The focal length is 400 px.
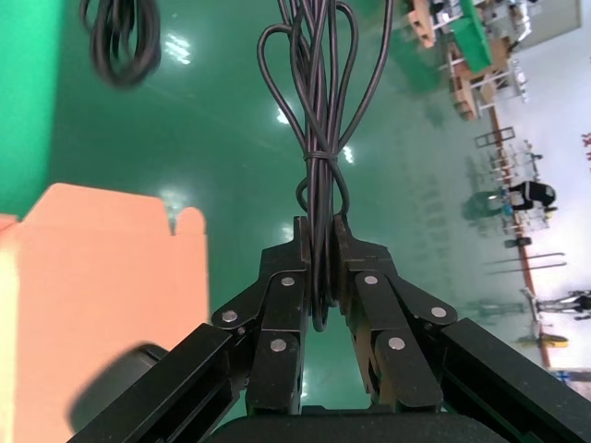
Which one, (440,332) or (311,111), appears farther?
(311,111)

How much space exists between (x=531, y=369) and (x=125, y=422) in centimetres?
7.9

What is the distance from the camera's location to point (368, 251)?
130mm

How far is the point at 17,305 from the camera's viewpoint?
41.7cm

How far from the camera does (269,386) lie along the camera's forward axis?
77 millimetres

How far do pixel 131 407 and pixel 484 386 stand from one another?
0.233 feet

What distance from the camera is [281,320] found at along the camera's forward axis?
97 millimetres

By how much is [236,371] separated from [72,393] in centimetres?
42.1

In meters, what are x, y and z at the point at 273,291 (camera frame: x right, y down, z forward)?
(-0.006, 0.019, 0.110)

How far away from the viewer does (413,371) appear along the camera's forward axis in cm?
7.9

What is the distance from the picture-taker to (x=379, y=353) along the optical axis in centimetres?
8.4

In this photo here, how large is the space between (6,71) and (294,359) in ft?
1.791

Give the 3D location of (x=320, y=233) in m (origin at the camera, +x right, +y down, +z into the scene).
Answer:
(0.009, 0.004, 0.140)

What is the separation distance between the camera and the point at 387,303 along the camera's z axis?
3.98 inches

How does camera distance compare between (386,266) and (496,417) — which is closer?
(496,417)

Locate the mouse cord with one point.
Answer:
(321, 83)

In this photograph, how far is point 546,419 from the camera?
0.071m

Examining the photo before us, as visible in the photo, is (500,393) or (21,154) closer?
(500,393)
